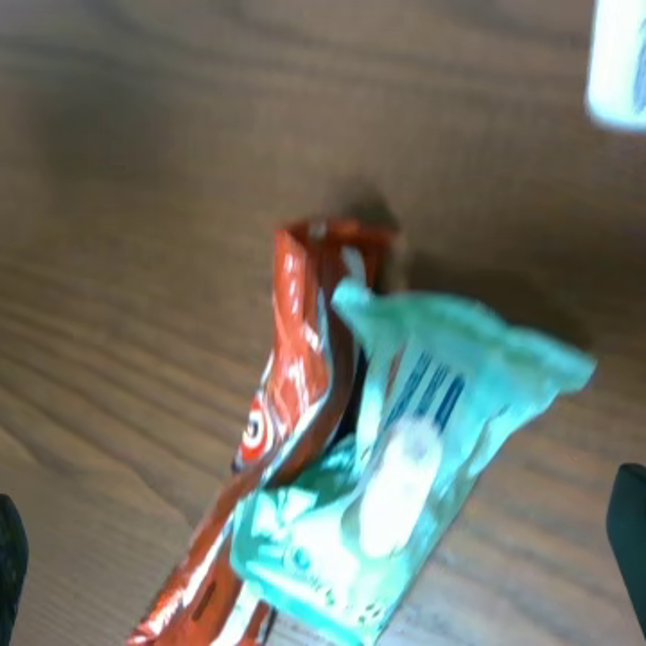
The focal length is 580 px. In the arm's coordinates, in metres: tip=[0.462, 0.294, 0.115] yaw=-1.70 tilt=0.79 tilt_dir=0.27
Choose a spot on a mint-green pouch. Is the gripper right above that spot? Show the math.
Mint-green pouch: pixel (336, 535)
Where the gripper would land: (400, 515)
Error right in the image ≈ -0.019 m
Error up in the image ≈ -0.007 m
Image right, in the arm's axes = (cos(yaw), sin(yaw)) = (cos(-1.70), sin(-1.70)) = (-0.129, -0.992)
Image up, in the arm's axes = (-sin(yaw), cos(yaw)) = (0.992, -0.129)
Move = error right · image right + error up · image up = -0.019 · (-0.129, -0.992) + (-0.007) · (0.992, -0.129) = (-0.004, 0.020) m
Goal = tip + move = (0.462, 0.294) + (-0.004, 0.020) = (0.458, 0.314) m
Length of the move = √((-0.004)² + 0.020²) = 0.02040 m
Lined up (within 0.02 m)? 0.02040 ≥ 0.02, so no
